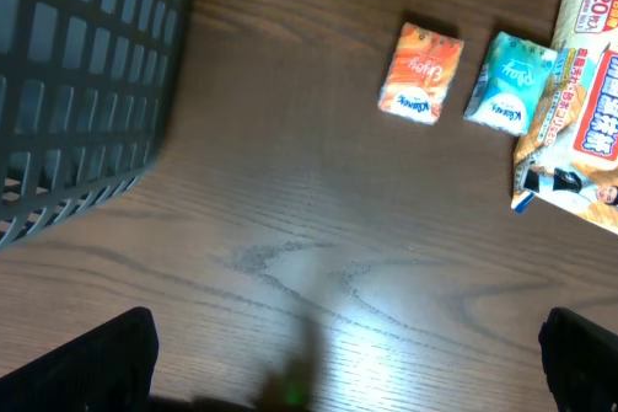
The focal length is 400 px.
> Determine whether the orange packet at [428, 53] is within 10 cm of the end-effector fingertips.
No.
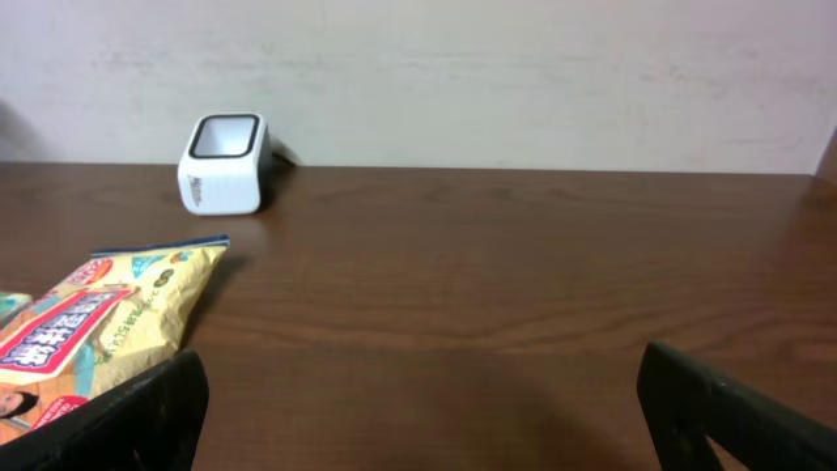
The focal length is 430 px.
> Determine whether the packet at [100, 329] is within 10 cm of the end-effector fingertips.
No.
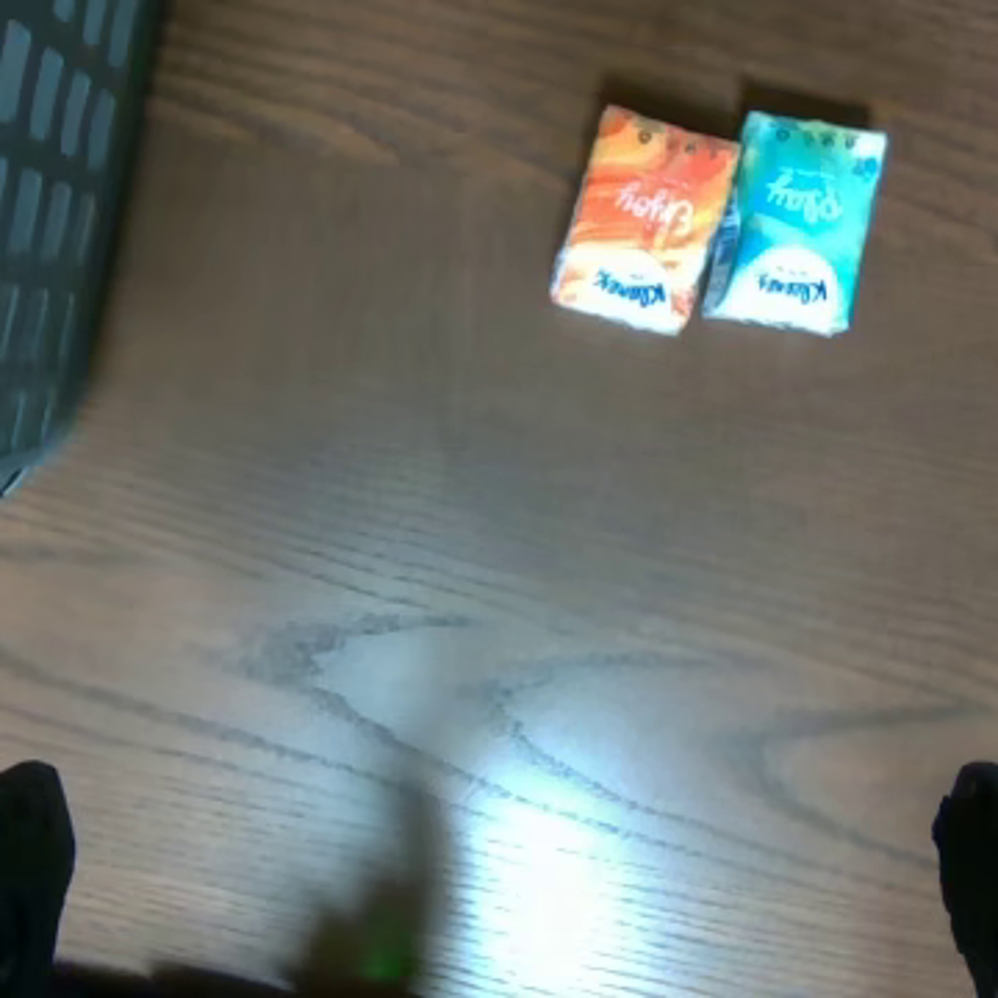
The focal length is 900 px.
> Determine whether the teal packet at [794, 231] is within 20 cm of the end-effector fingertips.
No.
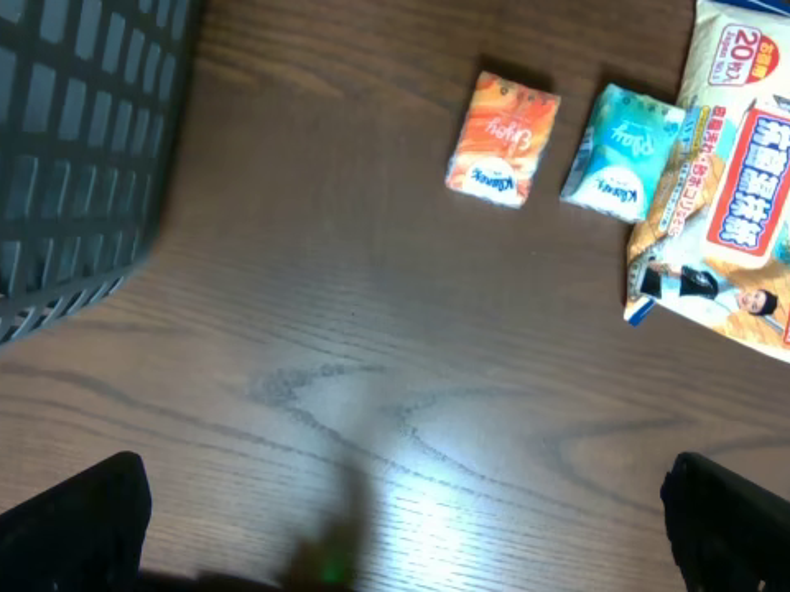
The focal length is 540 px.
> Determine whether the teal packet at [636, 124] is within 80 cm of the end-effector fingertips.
Yes.
